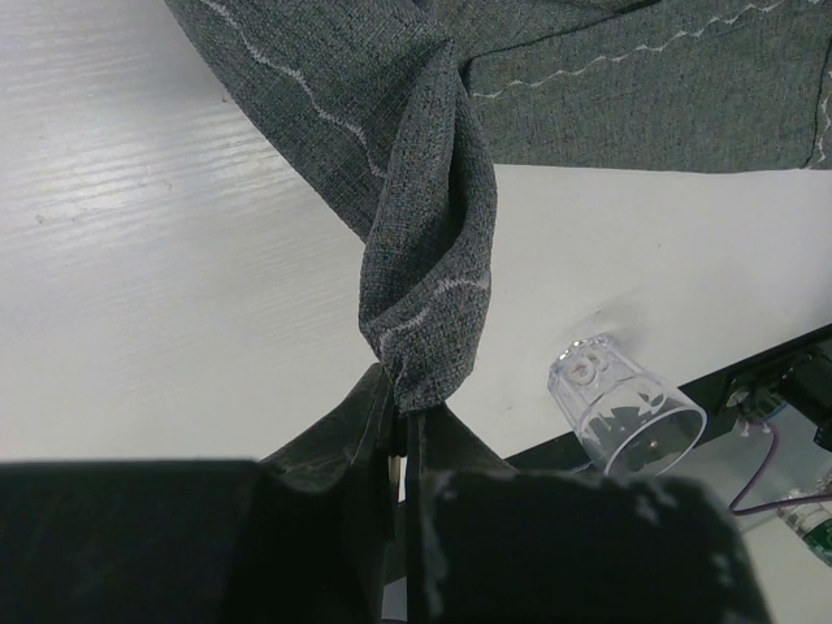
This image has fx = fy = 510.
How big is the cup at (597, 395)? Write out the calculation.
True size ≈ 11.6 cm
Opposite edges: (555, 361), (677, 460)
Size in the image = √((677 − 555)² + (460 − 361)²) = 157 px
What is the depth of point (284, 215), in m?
0.246
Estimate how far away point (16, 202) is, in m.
0.201
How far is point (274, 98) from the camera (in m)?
0.157
